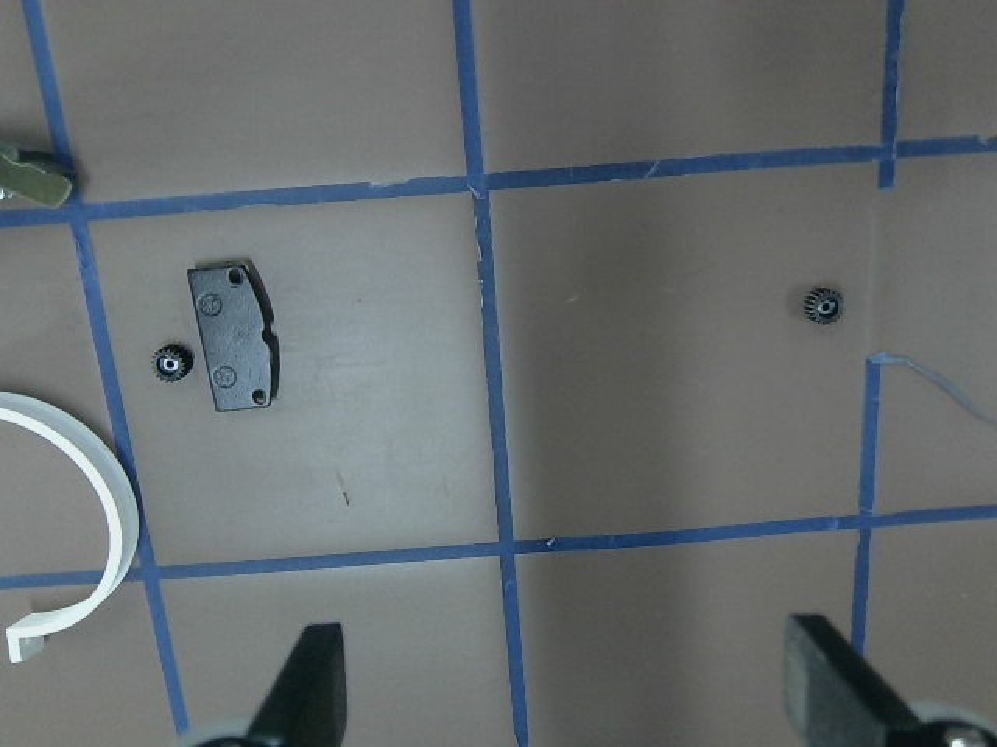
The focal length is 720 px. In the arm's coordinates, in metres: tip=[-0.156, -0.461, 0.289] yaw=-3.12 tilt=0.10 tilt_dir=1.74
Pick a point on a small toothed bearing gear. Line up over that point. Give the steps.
Small toothed bearing gear: at (175, 358)
Going straight down, the gripper lands at: (518, 367)
Offset right in the picture ~ -0.210 m
Offset up in the picture ~ 0.012 m
Picture right, in the arm's axes = (cos(yaw), sin(yaw)) = (cos(-3.12), sin(-3.12)) = (-1.000, -0.022)
Picture up, in the arm's axes = (-sin(yaw), cos(yaw)) = (0.022, -1.000)
Move = offset right * picture right + offset up * picture up = -0.210 * (-1.000, -0.022) + 0.012 * (0.022, -1.000) = (0.210, -0.007) m
Target = tip + move = (-0.156, -0.461) + (0.210, -0.007) = (0.054, -0.468) m
Distance to move = sqrt(0.210**2 + (-0.007)**2) = 0.210 m
Lined up to begin with (within 0.02 m)? 0.210 >= 0.02, so no
